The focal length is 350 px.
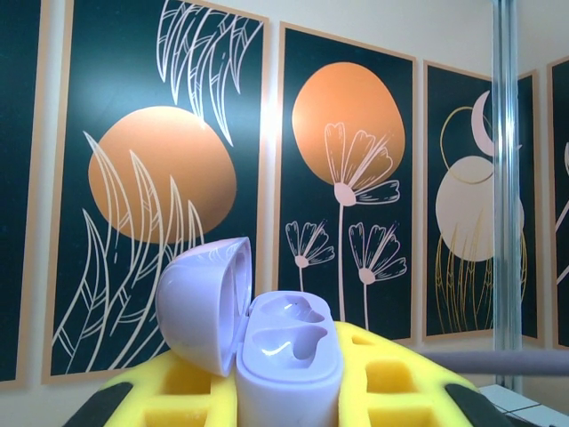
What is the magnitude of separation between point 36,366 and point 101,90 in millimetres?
422

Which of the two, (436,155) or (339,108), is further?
(436,155)

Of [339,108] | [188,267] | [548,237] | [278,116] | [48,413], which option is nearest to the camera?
[188,267]

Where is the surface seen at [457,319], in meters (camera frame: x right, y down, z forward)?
(0.400, 0.239, 0.799)

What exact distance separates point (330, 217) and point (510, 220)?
47.6cm

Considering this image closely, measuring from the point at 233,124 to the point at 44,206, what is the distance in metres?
0.322

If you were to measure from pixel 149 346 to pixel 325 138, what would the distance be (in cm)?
48.6

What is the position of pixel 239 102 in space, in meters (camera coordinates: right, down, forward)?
(-0.077, -0.202, 0.630)

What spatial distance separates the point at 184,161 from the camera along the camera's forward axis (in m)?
0.590

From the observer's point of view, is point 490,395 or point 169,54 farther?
point 490,395

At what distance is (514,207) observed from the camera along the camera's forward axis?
2.733ft

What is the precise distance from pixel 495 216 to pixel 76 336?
0.914 metres

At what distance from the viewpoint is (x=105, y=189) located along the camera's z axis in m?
0.544

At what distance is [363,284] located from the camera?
27.93 inches

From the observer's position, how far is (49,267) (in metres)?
0.513

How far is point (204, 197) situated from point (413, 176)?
0.457m

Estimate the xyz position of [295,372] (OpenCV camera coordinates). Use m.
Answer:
(0.002, 0.027, 0.061)

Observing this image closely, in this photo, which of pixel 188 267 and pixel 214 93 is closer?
pixel 188 267

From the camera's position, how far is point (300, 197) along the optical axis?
666mm

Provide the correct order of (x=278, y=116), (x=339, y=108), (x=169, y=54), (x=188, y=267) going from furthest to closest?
(x=339, y=108) → (x=278, y=116) → (x=169, y=54) → (x=188, y=267)

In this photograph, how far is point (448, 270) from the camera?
0.796 m

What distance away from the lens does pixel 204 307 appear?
0.062m

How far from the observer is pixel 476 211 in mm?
835
